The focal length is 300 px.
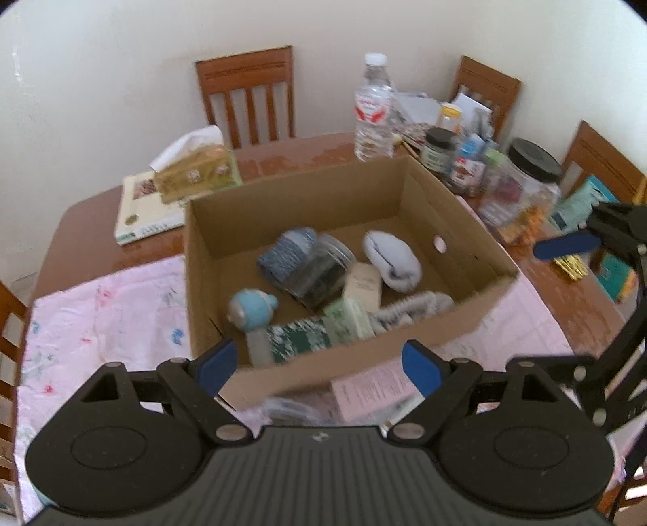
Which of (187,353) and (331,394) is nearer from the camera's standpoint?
(331,394)

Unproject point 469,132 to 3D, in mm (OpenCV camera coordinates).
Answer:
(253, -236, 426)

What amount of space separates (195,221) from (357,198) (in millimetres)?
212

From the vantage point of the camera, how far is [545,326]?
31.8 cm

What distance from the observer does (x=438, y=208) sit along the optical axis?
34.6 cm

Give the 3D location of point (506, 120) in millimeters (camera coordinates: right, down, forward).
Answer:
(835, -679, 1030)

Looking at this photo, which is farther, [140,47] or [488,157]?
[140,47]

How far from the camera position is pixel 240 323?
11.69 inches

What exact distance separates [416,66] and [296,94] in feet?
2.006

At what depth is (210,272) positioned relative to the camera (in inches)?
13.83

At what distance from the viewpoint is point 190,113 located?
41.53 inches

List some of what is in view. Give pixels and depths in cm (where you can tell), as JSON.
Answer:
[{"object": "water bottle", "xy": [374, 109]}, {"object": "blue round toy", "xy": [251, 310], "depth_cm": 29.6}, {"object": "dark green pack", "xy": [299, 340], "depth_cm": 27.5}, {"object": "open cardboard box", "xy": [477, 259], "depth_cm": 29.7}, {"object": "tissue box", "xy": [194, 170], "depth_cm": 43.2}, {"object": "pale blue sock", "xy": [394, 259], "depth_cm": 32.1}]

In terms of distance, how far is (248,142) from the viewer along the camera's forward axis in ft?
3.936

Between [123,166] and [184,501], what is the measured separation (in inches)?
57.71

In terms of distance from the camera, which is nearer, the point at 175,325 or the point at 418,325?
the point at 418,325

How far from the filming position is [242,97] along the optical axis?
1053 mm

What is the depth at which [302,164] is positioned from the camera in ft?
1.829

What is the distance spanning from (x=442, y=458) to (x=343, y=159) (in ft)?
1.912
